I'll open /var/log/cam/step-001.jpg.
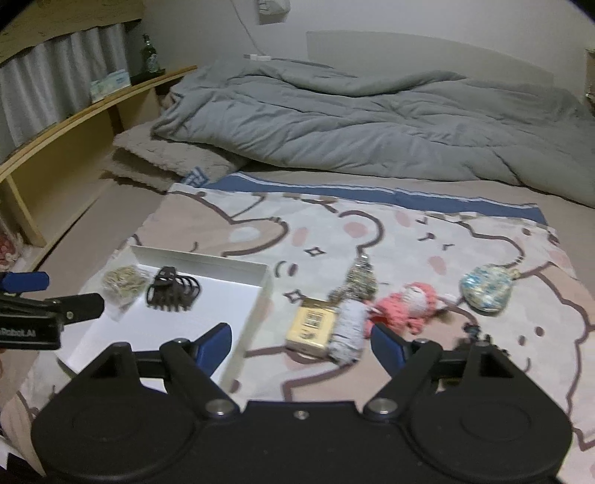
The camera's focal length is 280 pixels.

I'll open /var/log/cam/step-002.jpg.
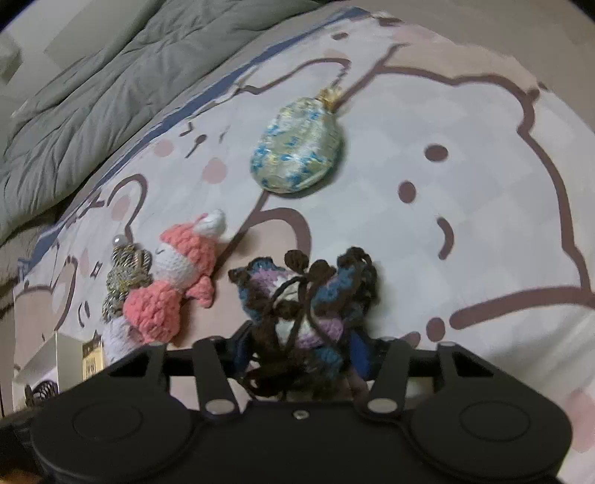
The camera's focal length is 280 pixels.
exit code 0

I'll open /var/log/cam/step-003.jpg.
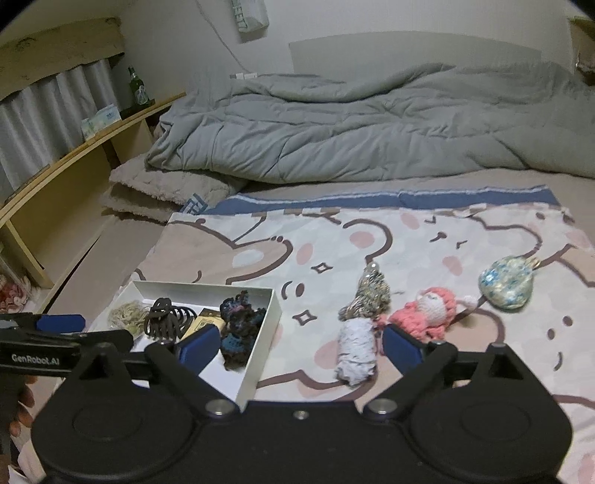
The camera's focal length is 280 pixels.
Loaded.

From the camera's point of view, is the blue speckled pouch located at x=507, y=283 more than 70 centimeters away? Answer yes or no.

No

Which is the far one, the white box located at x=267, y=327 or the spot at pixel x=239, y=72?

The spot at pixel x=239, y=72

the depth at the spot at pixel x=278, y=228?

Approximately 56.3 centimeters

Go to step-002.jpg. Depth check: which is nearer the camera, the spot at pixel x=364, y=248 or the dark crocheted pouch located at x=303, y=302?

The dark crocheted pouch located at x=303, y=302

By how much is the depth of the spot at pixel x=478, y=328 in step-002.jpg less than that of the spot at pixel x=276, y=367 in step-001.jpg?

20.0 centimeters

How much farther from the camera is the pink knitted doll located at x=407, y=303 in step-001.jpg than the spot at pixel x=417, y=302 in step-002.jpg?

19.8 centimeters

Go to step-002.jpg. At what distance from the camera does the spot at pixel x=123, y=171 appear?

Approximately 35.2 centimeters

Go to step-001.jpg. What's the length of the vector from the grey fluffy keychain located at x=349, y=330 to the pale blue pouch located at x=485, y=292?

Approximately 22.8 centimeters

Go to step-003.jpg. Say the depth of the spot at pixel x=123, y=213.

Approximately 82.4 centimeters

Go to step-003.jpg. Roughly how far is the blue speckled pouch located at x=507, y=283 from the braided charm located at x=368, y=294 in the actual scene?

Approximately 20.9 centimeters

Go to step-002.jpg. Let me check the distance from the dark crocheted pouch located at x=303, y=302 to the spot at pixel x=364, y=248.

Approximately 7.7 centimeters

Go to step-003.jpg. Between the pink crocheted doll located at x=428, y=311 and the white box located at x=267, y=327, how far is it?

Approximately 20.9 centimeters

